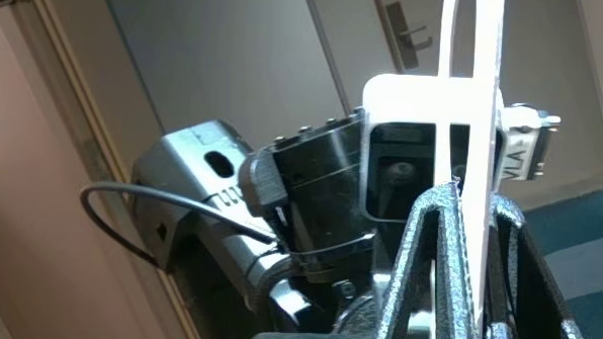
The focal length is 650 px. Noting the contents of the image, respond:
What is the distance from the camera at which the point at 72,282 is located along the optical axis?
135.6cm

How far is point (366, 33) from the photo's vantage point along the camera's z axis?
374.8 cm

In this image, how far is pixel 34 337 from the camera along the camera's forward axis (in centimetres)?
141.4

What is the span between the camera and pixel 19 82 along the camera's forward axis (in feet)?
4.147

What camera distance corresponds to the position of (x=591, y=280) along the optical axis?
235.3cm

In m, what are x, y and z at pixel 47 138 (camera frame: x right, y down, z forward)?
(-0.455, -0.052, 1.280)

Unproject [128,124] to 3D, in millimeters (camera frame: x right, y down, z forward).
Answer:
(-334, -83, 1376)

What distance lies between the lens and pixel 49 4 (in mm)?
1274

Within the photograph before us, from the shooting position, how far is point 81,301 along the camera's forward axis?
136.4 centimetres

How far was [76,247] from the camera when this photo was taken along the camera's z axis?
52.38 inches

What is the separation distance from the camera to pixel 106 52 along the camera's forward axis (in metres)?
1.390
